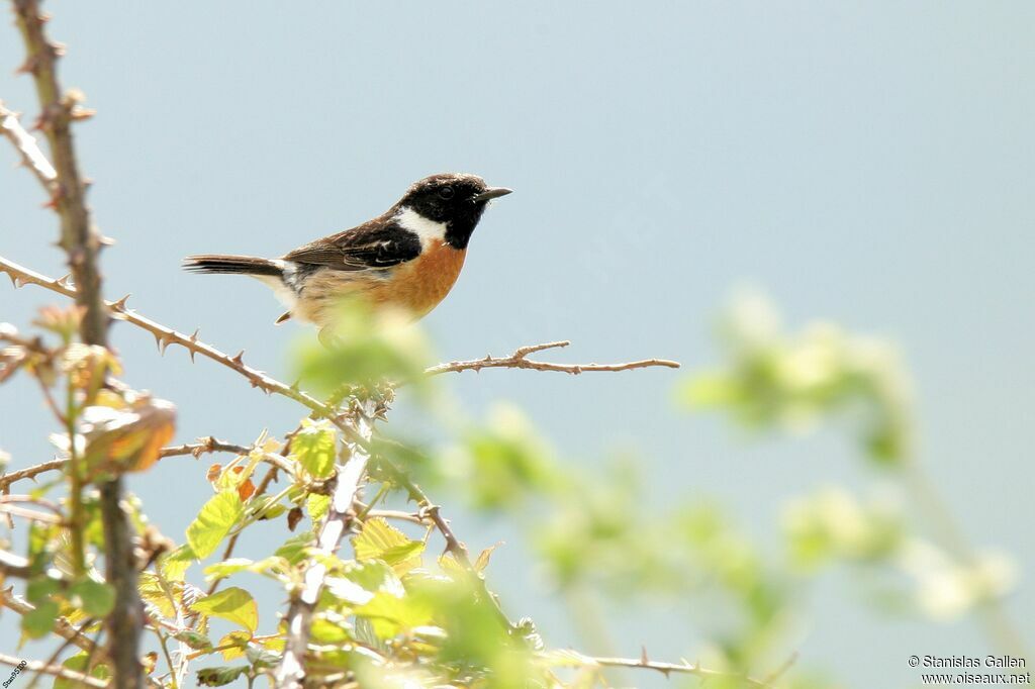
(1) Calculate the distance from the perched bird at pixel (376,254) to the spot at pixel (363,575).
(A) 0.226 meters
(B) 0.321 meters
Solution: (B) 0.321 meters
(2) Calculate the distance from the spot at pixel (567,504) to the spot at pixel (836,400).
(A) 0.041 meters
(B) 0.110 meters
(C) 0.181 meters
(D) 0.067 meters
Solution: (A) 0.041 meters
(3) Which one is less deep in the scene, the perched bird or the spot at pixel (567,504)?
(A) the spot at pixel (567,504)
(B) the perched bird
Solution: (A) the spot at pixel (567,504)
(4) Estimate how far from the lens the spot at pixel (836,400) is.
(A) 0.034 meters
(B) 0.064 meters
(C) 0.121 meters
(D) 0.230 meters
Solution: (D) 0.230 meters
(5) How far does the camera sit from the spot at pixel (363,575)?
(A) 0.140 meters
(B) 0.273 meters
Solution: (B) 0.273 meters
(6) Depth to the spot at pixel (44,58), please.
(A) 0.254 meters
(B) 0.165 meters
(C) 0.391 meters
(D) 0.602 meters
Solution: (A) 0.254 meters
